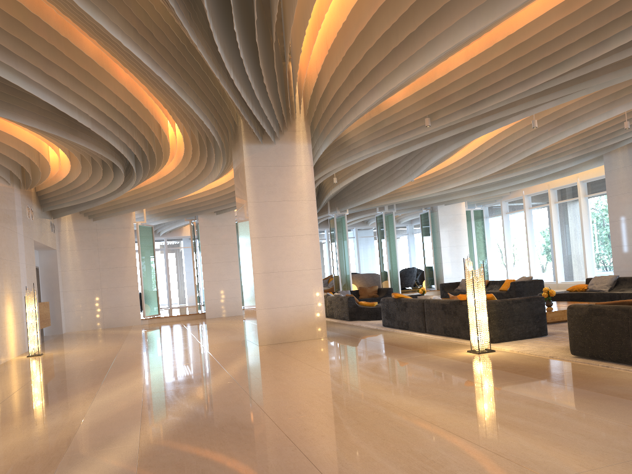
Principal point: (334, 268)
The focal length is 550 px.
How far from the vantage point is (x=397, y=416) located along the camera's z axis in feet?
13.6

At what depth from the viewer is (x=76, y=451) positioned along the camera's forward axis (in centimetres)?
394

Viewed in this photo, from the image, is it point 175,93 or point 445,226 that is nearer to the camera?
point 175,93

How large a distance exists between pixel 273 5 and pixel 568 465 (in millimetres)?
5109

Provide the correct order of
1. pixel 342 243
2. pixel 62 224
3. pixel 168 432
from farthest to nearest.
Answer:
pixel 342 243, pixel 62 224, pixel 168 432

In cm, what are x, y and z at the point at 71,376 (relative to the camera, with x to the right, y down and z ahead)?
(-370, 151, 770)

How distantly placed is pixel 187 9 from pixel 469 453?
14.9ft

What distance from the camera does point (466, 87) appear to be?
8336 millimetres

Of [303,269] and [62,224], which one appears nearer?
[303,269]

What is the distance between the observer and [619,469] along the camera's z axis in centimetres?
280

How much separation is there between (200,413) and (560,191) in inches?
674

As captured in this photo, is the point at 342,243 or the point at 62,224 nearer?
the point at 62,224

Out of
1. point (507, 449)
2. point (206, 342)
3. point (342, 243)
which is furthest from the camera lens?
point (342, 243)

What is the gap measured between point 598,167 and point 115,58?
48.6 feet

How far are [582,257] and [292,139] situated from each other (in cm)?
1237

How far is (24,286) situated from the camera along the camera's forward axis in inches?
484

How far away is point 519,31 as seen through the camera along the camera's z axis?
6.88 m

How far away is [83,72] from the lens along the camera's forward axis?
22.4ft

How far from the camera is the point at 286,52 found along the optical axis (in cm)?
718

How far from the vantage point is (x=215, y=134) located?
29.3ft

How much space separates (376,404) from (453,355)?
2.49 m

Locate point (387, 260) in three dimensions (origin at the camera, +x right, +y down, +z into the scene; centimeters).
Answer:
(202, -33, 2109)

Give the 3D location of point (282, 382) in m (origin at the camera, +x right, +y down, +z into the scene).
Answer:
(-0.57, 1.24, 5.94)
